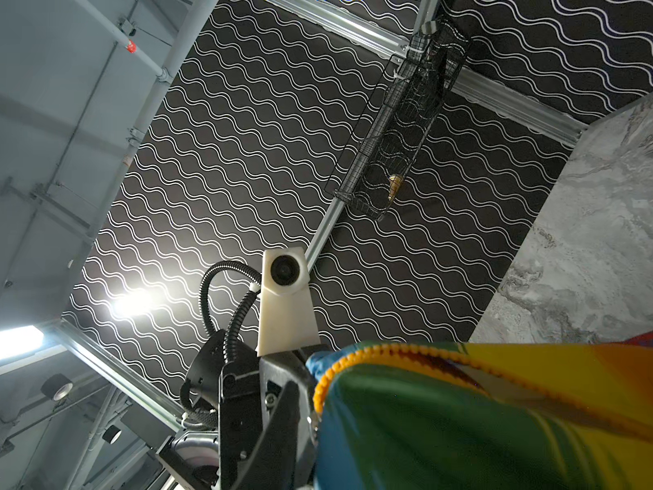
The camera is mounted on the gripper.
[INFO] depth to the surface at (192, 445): 0.38 m
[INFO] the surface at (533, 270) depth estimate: 0.50 m
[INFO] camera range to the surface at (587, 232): 0.43 m
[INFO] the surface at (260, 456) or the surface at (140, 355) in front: The surface at (260, 456)
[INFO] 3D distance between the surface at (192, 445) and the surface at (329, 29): 0.86 m
